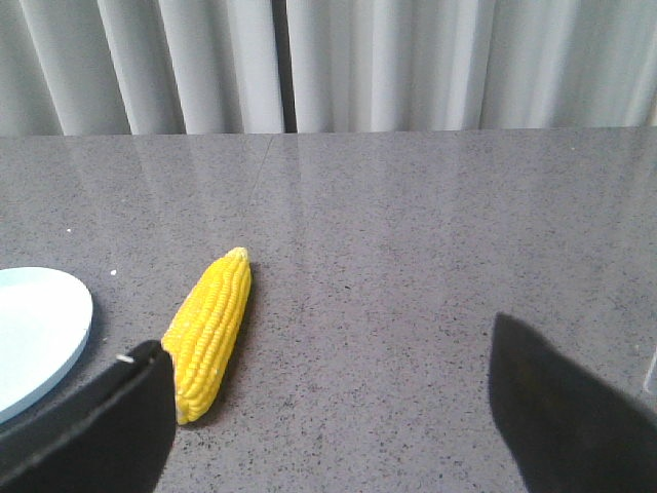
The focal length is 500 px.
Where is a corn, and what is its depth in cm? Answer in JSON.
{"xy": [199, 338], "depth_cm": 36.0}
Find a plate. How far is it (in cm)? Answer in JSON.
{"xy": [46, 307], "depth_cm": 45.2}
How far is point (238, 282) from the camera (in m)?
0.425
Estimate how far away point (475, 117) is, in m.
0.756
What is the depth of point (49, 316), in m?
0.442
